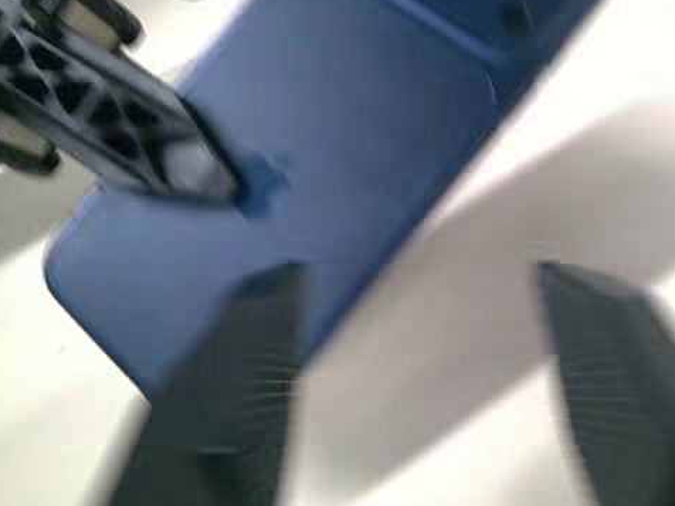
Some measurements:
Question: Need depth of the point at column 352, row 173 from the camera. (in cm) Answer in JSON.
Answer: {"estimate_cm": 12.9}

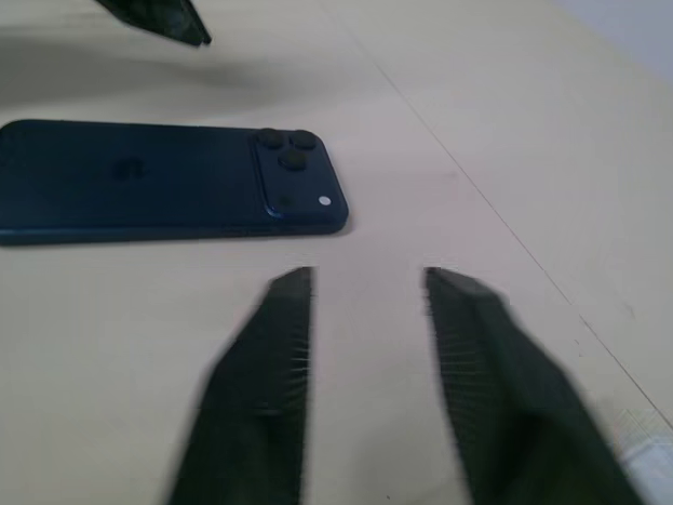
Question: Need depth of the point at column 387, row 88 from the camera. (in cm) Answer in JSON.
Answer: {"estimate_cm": 32.4}

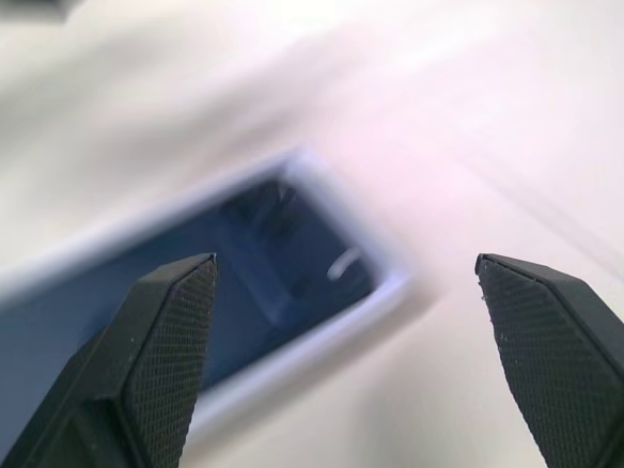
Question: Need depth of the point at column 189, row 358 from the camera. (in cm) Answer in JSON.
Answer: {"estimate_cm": 8.0}

